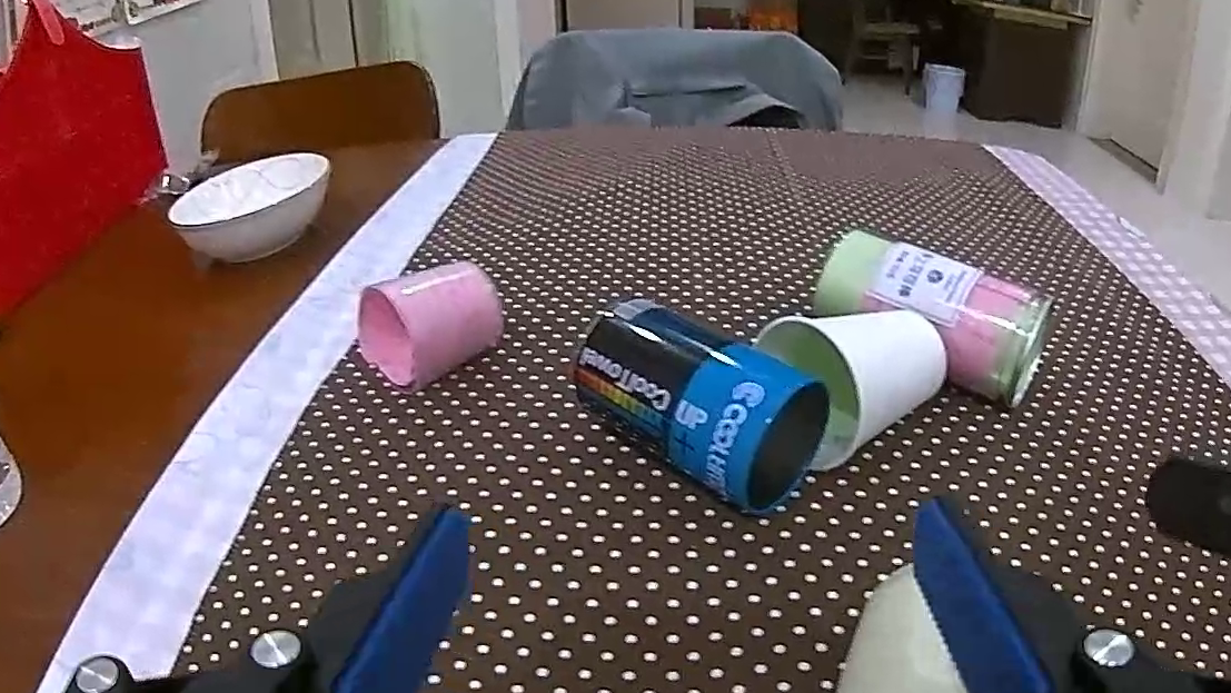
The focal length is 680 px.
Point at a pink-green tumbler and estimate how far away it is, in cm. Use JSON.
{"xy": [949, 308], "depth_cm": 35.3}
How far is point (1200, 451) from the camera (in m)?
0.323
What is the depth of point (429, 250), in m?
0.529
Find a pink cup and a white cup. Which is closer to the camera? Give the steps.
Pink cup: pixel (425, 317), depth ≈ 35.3 cm
White cup: pixel (859, 363), depth ≈ 29.5 cm
Depths: 29.5 < 35.3
Answer: white cup
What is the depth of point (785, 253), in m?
0.522
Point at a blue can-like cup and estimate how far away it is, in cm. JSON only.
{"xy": [705, 407], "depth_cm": 28.3}
